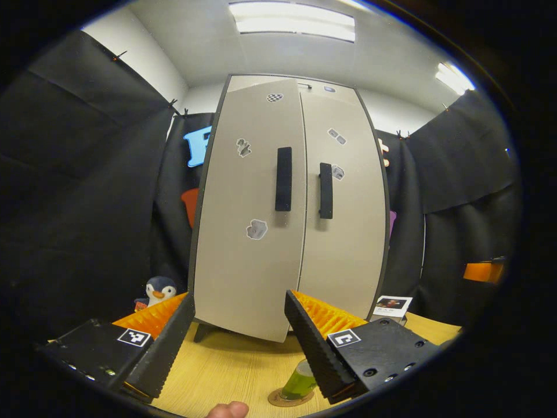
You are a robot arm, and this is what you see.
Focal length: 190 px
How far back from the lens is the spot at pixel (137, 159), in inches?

Its depth is about 30.1 inches.

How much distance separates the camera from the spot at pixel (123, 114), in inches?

About 22.2 inches.

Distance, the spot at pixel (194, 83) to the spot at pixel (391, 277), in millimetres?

Approximately 2946 millimetres.

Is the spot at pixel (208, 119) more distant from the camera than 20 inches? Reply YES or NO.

YES

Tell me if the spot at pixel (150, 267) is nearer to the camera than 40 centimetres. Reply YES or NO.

NO

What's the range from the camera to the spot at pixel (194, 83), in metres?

Approximately 1.668 metres.

